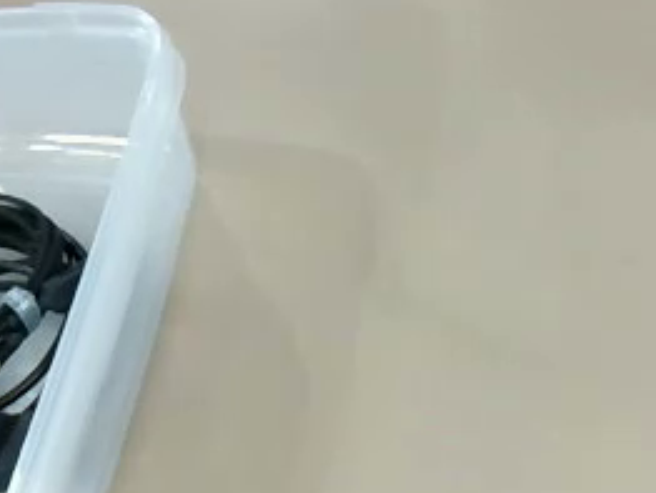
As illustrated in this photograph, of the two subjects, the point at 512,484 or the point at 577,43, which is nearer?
the point at 512,484

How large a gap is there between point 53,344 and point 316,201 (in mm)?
170

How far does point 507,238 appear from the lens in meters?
0.48

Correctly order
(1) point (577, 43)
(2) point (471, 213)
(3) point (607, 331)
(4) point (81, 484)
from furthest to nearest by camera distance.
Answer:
1. (1) point (577, 43)
2. (2) point (471, 213)
3. (3) point (607, 331)
4. (4) point (81, 484)

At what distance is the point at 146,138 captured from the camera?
41.5cm

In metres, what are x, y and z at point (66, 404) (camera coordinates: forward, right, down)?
(0.360, -0.108, 0.065)

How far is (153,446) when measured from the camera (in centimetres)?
46.0

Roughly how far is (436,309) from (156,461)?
0.17 m

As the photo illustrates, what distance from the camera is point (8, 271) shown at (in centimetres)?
48.6

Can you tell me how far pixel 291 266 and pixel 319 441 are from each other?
0.327 feet

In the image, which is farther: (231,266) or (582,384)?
(231,266)

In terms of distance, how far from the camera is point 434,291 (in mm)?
474

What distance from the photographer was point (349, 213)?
0.50 meters

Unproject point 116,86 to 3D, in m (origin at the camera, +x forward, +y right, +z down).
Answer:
(0.485, -0.114, -0.089)

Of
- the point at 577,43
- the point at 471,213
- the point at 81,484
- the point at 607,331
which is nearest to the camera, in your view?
the point at 81,484

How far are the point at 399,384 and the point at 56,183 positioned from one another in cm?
24.1

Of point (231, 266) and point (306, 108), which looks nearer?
point (231, 266)

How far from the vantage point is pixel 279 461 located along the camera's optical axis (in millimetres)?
445

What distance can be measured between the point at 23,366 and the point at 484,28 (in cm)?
33.7

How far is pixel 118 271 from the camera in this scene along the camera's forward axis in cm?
39.7

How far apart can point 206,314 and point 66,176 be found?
13.1cm

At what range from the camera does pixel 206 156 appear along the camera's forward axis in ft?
1.77

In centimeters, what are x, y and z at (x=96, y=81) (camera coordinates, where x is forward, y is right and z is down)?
(48.6, -12.5, -9.3)
